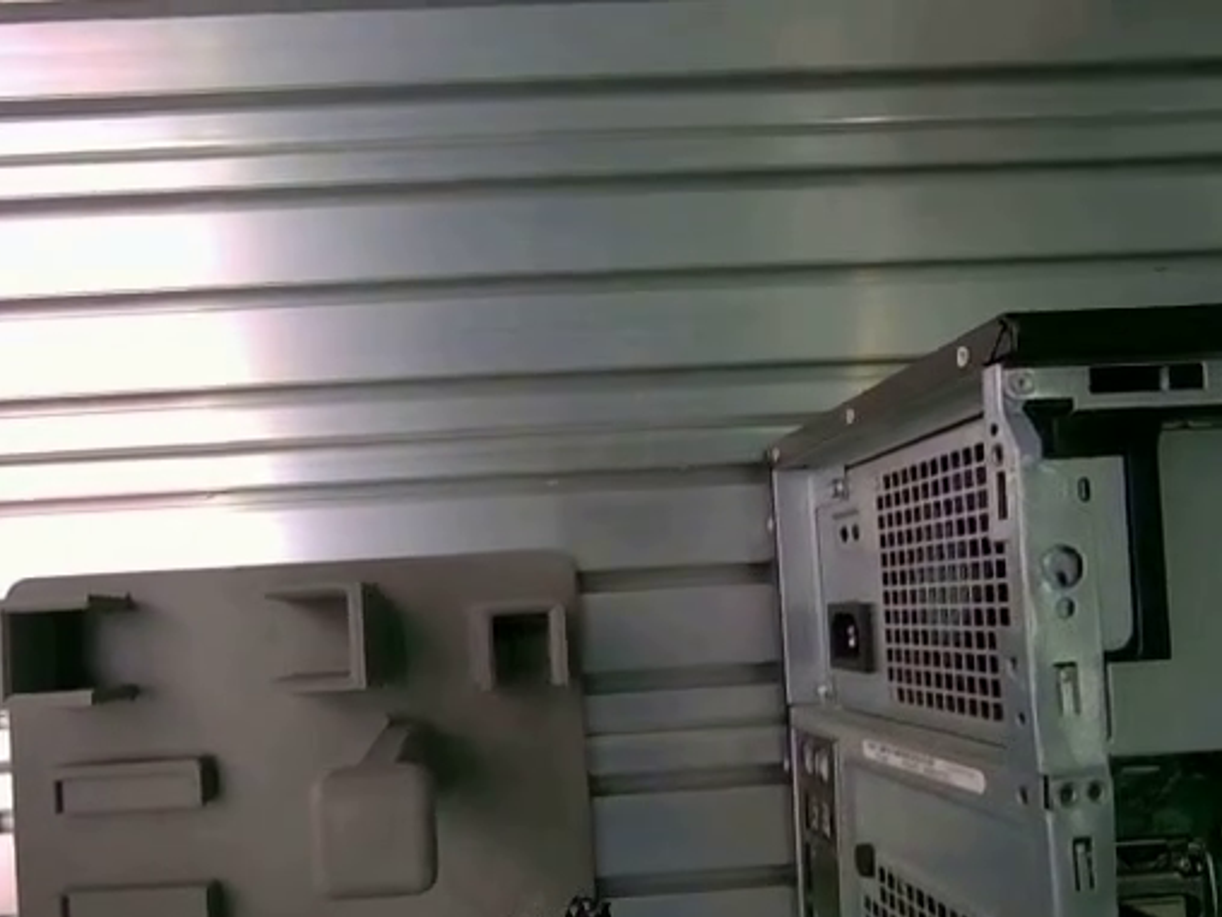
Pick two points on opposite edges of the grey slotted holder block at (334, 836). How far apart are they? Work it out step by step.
Actual size ≈ 21.7 cm
Opposite edges: (20, 859), (591, 819)
Apparent size = √((591 − 20)² + (859 − 819)²) = 572 px
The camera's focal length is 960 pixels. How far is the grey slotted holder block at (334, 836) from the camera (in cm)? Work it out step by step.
Depth = focal length × actual size / apparent size = 960 × 21.7 / 572 = 36.4 cm
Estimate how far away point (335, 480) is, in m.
0.372
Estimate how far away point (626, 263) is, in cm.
37.8
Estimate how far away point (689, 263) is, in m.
0.379
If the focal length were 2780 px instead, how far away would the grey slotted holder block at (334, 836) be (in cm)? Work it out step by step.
Depth = focal length × actual size / apparent size = 2780 × 21.7 / 572 = 105.5 cm
